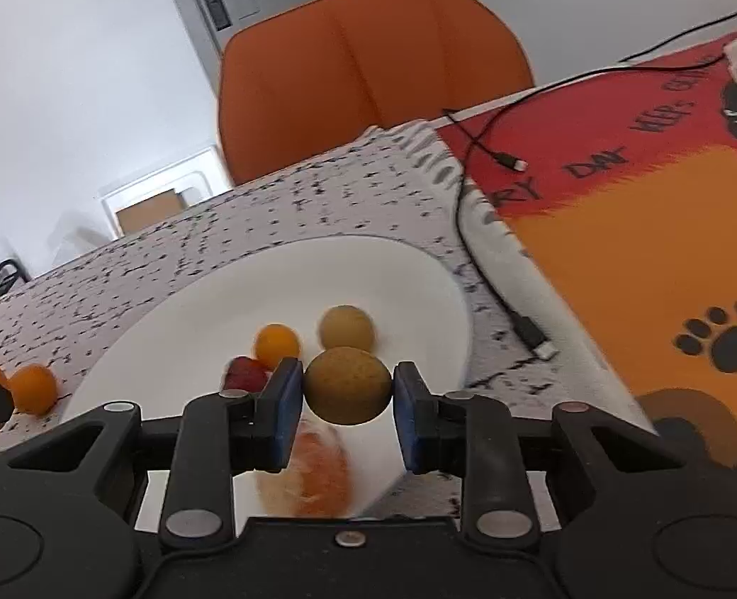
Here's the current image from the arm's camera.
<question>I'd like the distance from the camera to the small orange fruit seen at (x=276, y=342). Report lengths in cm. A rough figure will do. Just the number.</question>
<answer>25</answer>
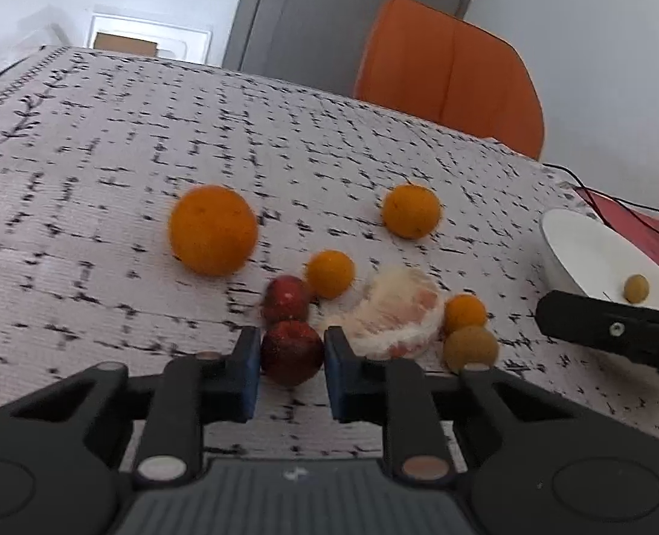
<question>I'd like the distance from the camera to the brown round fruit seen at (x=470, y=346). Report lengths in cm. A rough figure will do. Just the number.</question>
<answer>20</answer>
